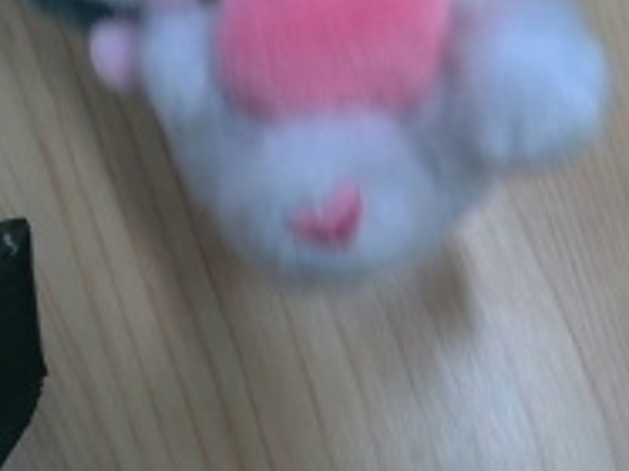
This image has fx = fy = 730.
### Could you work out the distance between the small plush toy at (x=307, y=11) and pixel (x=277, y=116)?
About 1.3cm apart.

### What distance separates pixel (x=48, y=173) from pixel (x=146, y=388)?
I get 4.2cm.

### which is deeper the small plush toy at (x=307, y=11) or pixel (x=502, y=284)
That's pixel (x=502, y=284).

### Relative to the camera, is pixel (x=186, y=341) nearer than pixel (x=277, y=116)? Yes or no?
No.

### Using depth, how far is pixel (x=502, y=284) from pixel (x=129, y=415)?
Around 7.2cm, point to point.

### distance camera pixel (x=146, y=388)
Roughly 12.9cm.

